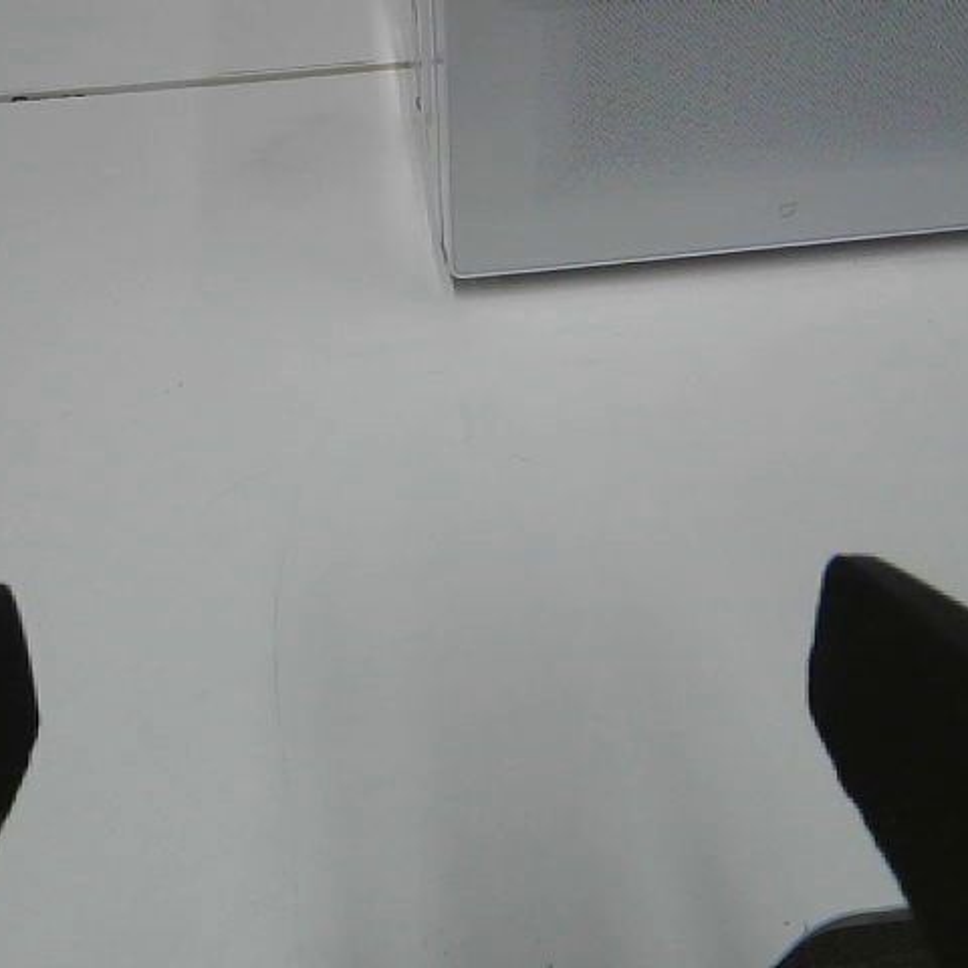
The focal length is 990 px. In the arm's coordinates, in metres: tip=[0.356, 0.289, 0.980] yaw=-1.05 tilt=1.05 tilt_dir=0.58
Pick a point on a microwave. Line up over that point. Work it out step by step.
Microwave: pixel (753, 124)
Where the gripper would land: below the picture
Error right in the picture ≈ 0.140 m
Error up in the picture ≈ 0.354 m
Picture right, in the arm's axes = (cos(yaw), sin(yaw)) = (cos(-1.05), sin(-1.05)) = (0.498, -0.867)
Picture up, in the arm's axes = (-sin(yaw), cos(yaw)) = (0.867, 0.498)
Move = error right * picture right + error up * picture up = 0.140 * (0.498, -0.867) + 0.354 * (0.867, 0.498) = (0.377, 0.055) m
New position = tip + move = (0.356, 0.289) + (0.377, 0.055) = (0.733, 0.344) m
Length of the move = sqrt(0.377^2 + 0.055^2) = 0.381 m
Lined up before moving (within 0.02 m)? 0.381 >= 0.02, so no
